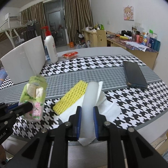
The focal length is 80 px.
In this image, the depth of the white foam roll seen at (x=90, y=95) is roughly 13.8 centimetres.
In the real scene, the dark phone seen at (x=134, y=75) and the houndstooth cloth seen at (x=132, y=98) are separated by 9.8 centimetres, point to point.
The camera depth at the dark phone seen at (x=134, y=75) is 23.6 centimetres.
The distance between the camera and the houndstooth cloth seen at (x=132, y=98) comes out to 18.3 centimetres.
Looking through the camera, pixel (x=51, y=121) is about 15.7 centimetres away.
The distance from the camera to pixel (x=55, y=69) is 32.8 centimetres.
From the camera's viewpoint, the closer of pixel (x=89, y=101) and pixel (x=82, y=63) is pixel (x=89, y=101).
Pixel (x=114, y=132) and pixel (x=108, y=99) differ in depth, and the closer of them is pixel (x=114, y=132).
